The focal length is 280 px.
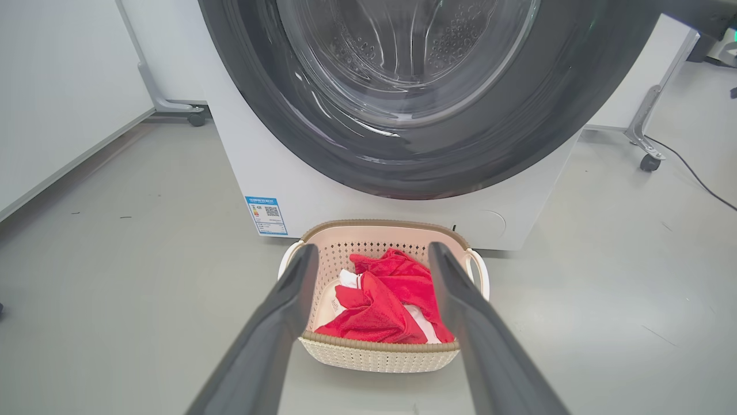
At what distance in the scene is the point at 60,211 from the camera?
0.59 m

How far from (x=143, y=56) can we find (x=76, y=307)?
2.493ft

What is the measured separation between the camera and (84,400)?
0.36 m

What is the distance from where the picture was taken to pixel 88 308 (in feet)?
1.48

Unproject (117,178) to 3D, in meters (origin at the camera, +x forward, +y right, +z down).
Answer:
(0.688, -0.629, -0.055)

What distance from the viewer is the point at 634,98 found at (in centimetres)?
84.1

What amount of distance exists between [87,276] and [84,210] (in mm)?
199

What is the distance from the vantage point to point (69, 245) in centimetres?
53.0

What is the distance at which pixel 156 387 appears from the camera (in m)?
0.39

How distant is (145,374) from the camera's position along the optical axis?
39.5 centimetres

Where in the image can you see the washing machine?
[259,172]

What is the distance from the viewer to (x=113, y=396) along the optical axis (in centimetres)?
36.7

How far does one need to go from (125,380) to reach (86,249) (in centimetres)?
29.9

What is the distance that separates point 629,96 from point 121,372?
1.37 metres

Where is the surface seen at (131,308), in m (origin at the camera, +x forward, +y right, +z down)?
(0.463, -0.400, 0.182)
